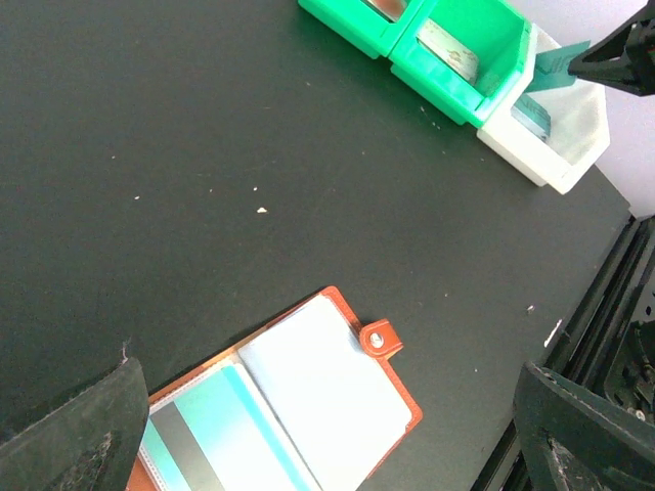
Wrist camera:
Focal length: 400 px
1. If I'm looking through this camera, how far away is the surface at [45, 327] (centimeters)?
Roughly 19.4 centimeters from the viewpoint.
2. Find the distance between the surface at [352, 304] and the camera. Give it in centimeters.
27.8 centimeters, roughly.
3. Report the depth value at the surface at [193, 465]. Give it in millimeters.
Roughly 188 millimeters from the viewpoint.
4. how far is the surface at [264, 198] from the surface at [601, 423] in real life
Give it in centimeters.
Roughly 24.8 centimeters.
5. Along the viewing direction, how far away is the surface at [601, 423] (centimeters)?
Somewhere near 6.6 centimeters.
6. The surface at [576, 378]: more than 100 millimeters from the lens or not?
yes
